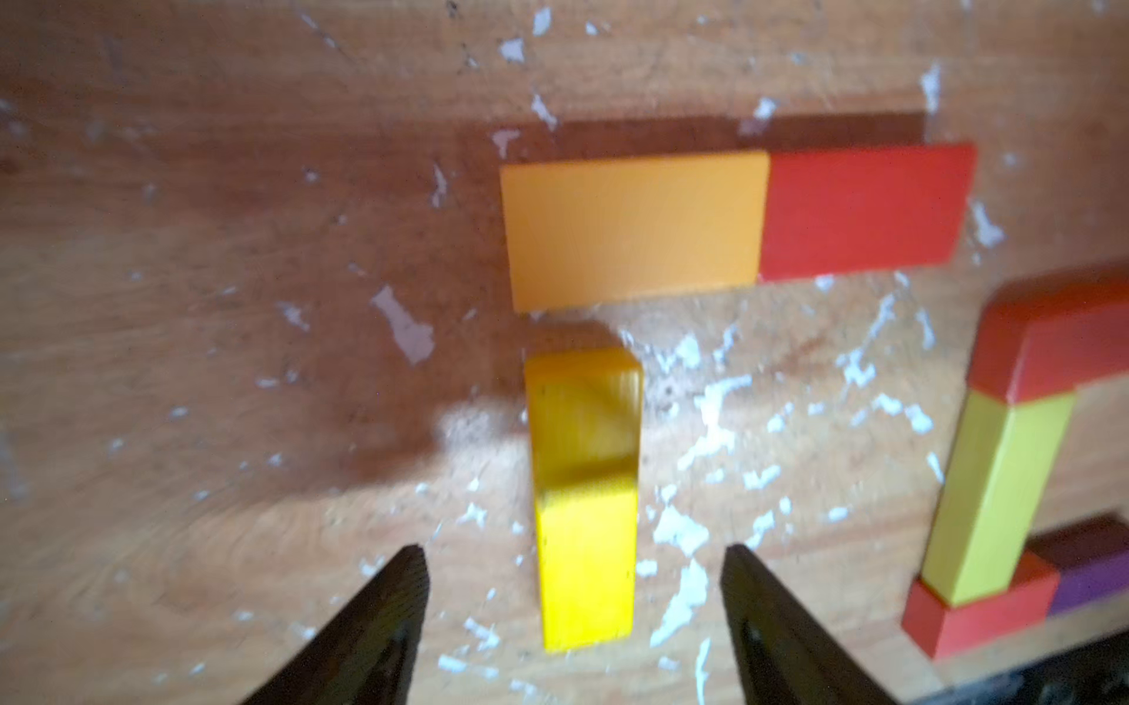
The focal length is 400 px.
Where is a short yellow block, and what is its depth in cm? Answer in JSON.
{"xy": [583, 500], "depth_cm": 10.8}
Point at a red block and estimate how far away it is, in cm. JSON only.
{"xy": [861, 211], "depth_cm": 9.8}
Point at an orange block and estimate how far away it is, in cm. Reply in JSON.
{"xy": [635, 228], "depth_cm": 8.8}
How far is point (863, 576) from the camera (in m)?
0.169
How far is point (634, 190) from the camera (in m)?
0.085
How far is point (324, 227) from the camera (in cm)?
8.8
